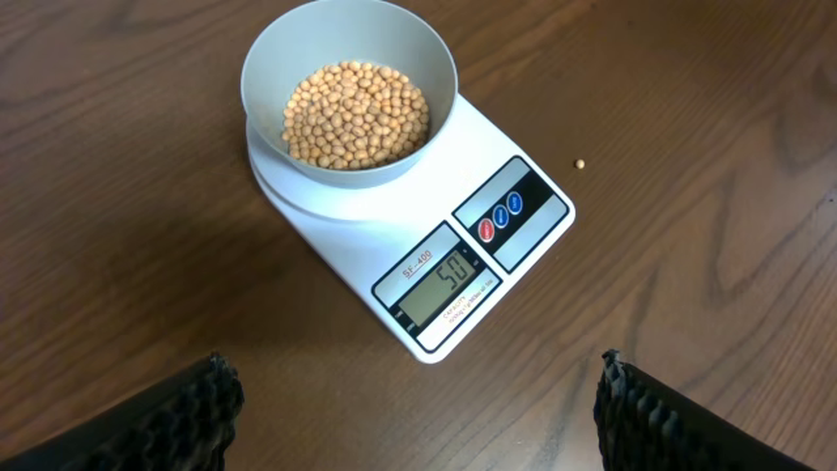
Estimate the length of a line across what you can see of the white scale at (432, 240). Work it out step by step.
Actual span ≈ 15.2 cm
Edges: (325, 261), (480, 113)
Apparent span = √((480 − 325)² + (261 − 113)²) = 214 px
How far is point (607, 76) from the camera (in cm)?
35.8
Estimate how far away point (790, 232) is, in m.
0.323
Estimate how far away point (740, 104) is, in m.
0.360
